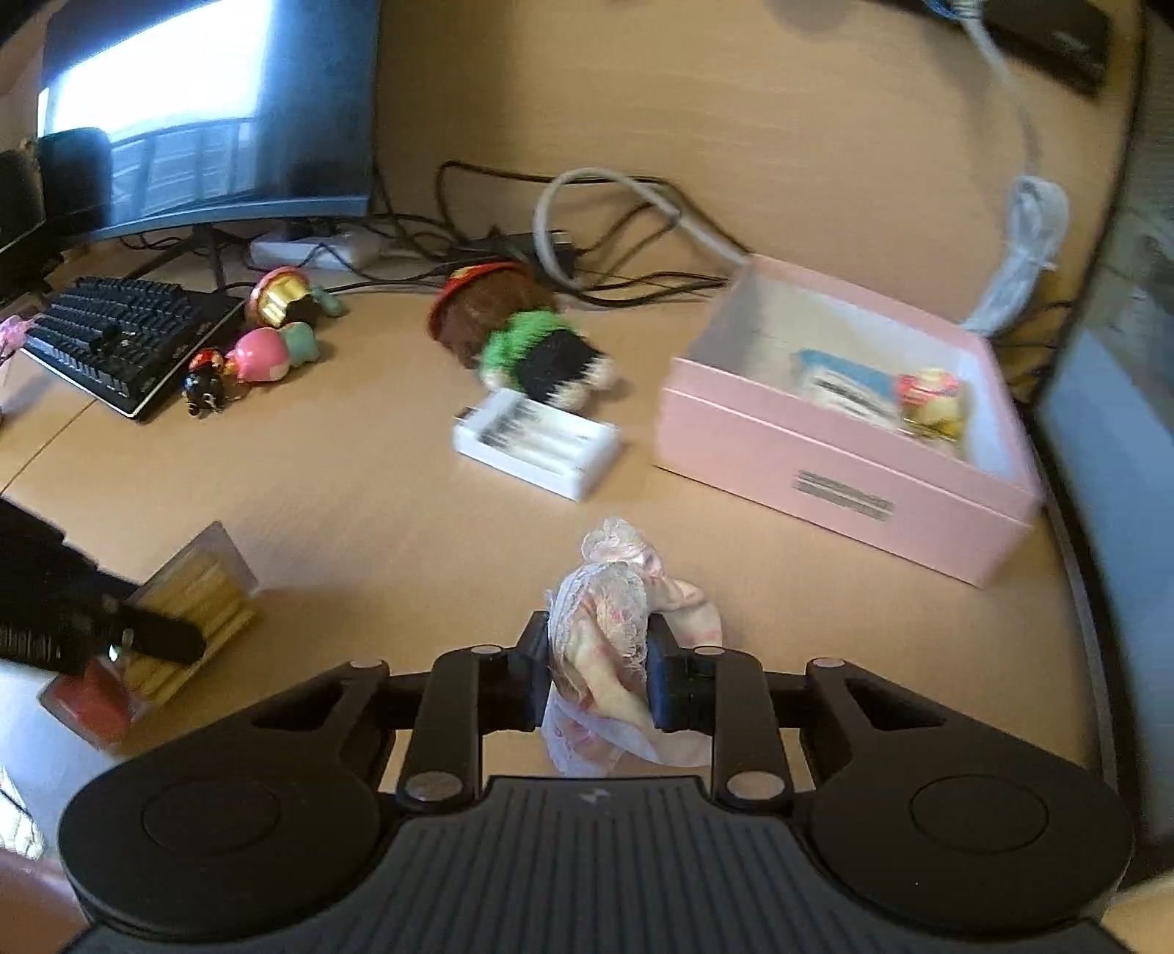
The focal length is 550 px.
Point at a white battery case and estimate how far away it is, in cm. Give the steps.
Position in the image: (536, 441)
Opposite edges: (466, 417), (606, 468)
Span in the image = sqrt((606 - 466)^2 + (468 - 417)^2) = 149 px
Actual span ≈ 7.9 cm
Depth = focal length * actual span / span in the image = 550 * 7.9 / 149 = 29.2 cm
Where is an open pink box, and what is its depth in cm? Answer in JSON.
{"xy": [844, 470], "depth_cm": 24.0}
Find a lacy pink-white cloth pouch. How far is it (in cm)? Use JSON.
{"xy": [613, 632], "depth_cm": 12.2}
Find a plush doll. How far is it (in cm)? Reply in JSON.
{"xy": [521, 338], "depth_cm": 30.6}
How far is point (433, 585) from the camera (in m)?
0.230
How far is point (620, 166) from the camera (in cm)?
40.0
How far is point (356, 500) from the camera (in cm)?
26.1
